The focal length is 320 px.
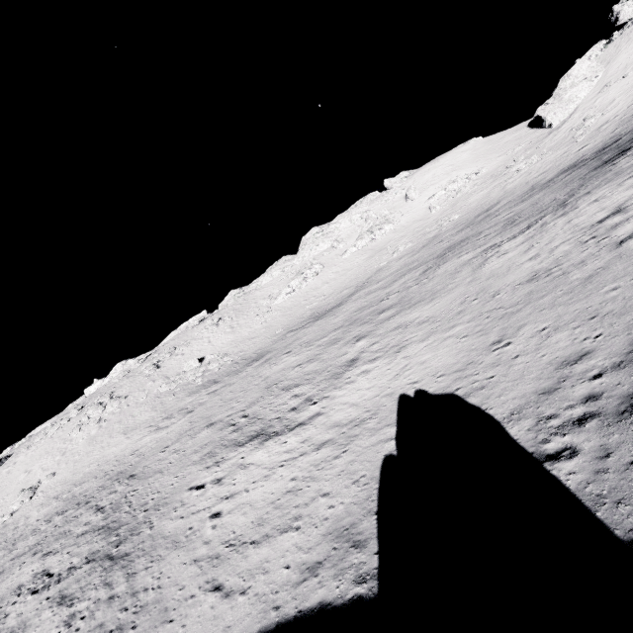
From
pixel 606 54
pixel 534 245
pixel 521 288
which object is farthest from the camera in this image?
pixel 606 54

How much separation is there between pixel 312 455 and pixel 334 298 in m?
33.0

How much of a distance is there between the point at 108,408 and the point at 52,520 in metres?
20.7

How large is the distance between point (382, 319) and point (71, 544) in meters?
24.5

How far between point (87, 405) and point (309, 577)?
5464cm

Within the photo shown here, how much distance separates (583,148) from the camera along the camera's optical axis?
36.9 metres

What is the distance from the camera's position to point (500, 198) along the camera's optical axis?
4159cm

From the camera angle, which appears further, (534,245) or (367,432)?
(534,245)

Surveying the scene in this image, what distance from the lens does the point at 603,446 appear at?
24.6 ft

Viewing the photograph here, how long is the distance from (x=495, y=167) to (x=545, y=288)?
4935 centimetres

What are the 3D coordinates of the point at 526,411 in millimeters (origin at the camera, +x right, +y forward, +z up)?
(6532, 9836, -2966)

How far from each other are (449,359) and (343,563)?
385 inches

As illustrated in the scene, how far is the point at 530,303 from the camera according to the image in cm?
1458

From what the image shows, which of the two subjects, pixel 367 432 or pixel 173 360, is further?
pixel 173 360

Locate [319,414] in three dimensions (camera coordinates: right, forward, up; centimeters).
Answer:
(20, 1802, -560)

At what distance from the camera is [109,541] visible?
16844 millimetres

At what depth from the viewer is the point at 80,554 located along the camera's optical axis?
671 inches

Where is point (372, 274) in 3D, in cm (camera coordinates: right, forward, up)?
(822, 4656, 618)

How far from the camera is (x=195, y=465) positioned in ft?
65.8

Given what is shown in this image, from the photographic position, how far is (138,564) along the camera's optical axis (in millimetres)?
14000

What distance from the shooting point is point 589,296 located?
12.3 meters

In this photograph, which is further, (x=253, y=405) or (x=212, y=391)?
(x=212, y=391)

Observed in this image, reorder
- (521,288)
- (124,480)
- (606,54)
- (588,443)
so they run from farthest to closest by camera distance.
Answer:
(606,54), (124,480), (521,288), (588,443)
